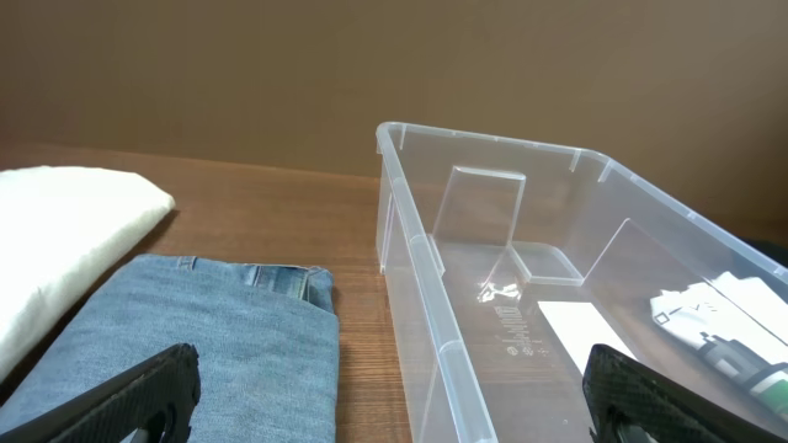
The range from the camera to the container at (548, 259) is 49.3 centimeters.
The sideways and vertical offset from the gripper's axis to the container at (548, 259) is 18.9 centimeters to the right and 18.5 centimeters down.
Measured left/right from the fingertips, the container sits 18.9 centimeters to the right.
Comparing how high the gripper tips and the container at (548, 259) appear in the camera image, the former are lower.
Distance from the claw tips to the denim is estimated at 21.0 centimeters.
